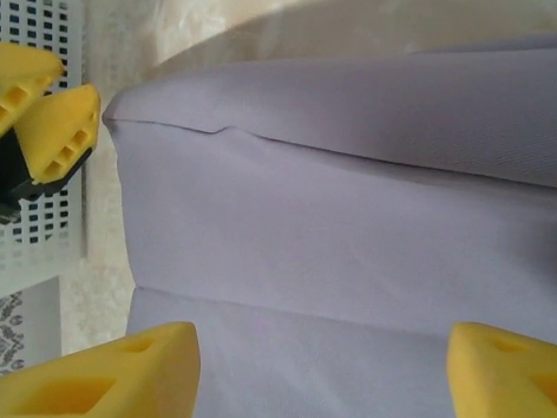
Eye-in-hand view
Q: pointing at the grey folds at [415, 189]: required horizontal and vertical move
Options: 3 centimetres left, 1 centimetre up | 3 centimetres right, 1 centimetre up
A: 3 centimetres right, 1 centimetre up
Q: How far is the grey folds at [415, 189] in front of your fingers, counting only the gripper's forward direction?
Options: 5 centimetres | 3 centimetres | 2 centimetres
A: 5 centimetres
